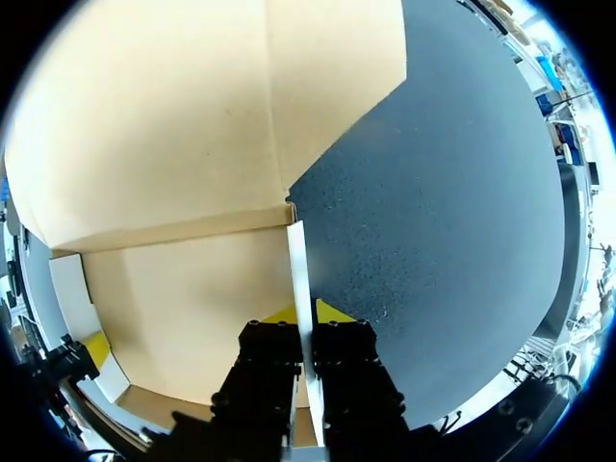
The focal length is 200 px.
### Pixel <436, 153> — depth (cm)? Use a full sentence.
The camera is separated from pixel <436, 153> by 11 centimetres.

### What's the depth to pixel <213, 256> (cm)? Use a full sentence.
The depth of pixel <213, 256> is 10 centimetres.

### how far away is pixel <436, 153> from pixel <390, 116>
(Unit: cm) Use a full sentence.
Taking depth into account, pixel <390, 116> and pixel <436, 153> are 4 centimetres apart.

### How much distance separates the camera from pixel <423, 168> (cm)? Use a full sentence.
From the viewpoint of this photo, pixel <423, 168> is 11 centimetres away.

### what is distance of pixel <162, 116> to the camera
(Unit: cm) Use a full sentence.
In this image, the depth of pixel <162, 116> is roughly 10 centimetres.

